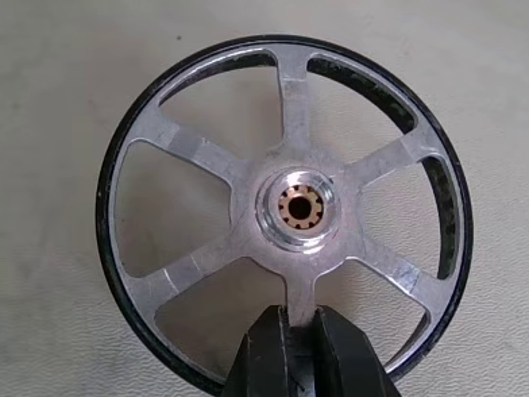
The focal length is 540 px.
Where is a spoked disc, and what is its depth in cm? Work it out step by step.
Location: (296, 224)
Edges: (96, 226), (468, 195)
Size in the image = √((468 - 96)² + (226 - 195)²) = 373 px
Actual size ≈ 7.1 cm
Depth = focal length · actual size / size in the image = 540 · 7.1 / 373 = 10.3 cm
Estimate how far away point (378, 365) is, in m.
0.081
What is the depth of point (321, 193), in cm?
10.0
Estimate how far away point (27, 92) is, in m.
0.143
